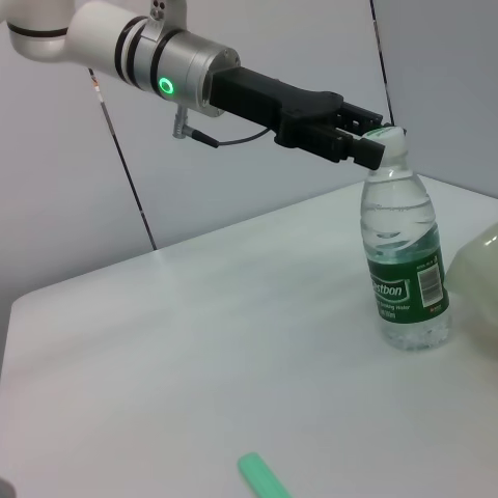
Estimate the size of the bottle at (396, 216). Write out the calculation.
Physical size ≈ 17.8 cm
Edge pixels: (379, 129), (423, 349)
Apparent size = √((423 - 379)² + (349 - 129)²) = 224 px
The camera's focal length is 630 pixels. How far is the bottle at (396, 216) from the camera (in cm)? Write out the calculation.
Depth = focal length × physical size / apparent size = 630 × 17.8 / 224 = 50.1 cm
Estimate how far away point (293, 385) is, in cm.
50.3
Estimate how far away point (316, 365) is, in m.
0.522
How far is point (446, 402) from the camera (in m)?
0.443
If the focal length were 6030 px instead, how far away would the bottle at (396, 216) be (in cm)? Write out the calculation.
Depth = focal length × physical size / apparent size = 6030 × 17.8 / 224 = 479.2 cm
